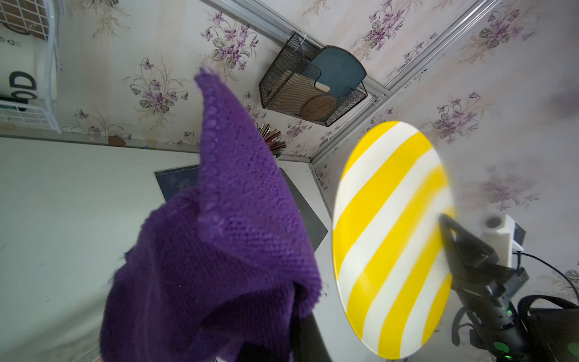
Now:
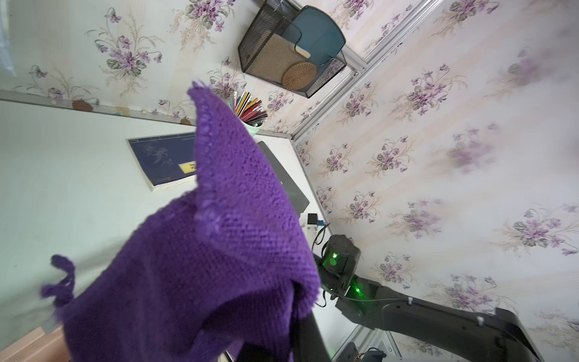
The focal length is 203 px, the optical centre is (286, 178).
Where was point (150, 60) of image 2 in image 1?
[178, 99]
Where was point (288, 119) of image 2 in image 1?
[306, 143]
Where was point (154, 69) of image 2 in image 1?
[180, 106]
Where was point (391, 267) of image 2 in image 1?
hidden
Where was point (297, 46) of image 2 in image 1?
[317, 82]
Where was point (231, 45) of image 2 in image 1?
[253, 81]
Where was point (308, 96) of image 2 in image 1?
[328, 125]
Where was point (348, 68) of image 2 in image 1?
[369, 95]
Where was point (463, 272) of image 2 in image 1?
hidden
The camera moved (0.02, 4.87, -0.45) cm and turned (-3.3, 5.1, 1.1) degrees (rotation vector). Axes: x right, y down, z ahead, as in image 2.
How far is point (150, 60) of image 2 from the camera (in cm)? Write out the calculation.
Match in image 1: (178, 99)
Lens distortion: small, but non-square pixels can throw off triangulation
Depth by eye ≈ 46.0 cm
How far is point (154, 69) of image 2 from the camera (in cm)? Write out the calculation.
Match in image 1: (180, 106)
Lens distortion: small, but non-square pixels can throw off triangulation
Depth by eye ≈ 47.8 cm
